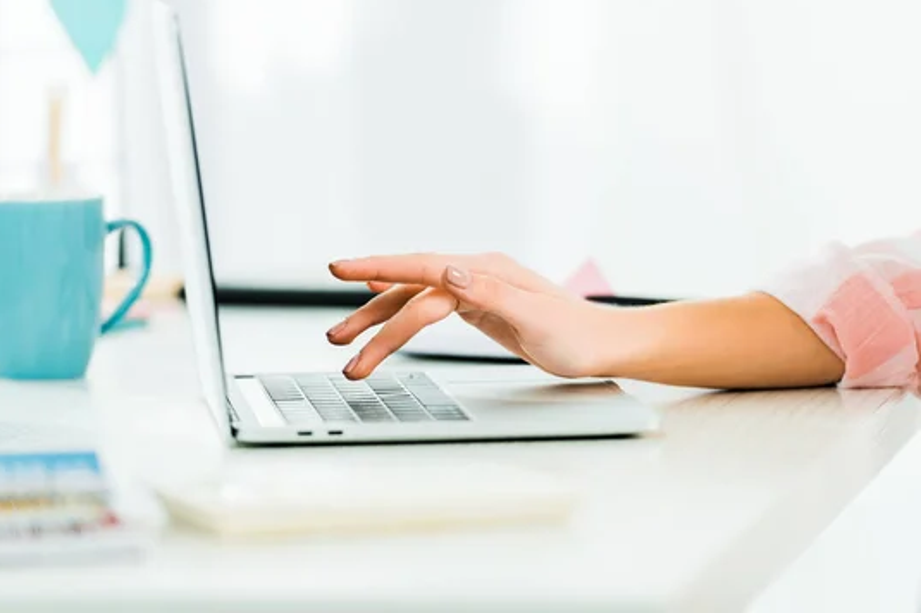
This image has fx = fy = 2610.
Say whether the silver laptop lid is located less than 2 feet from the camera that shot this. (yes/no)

No.

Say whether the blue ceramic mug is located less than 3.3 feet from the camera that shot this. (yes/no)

No.

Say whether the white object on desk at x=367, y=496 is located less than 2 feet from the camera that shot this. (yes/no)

No.

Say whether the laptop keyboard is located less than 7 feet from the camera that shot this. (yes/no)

Yes.

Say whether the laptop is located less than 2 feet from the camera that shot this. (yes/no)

No.

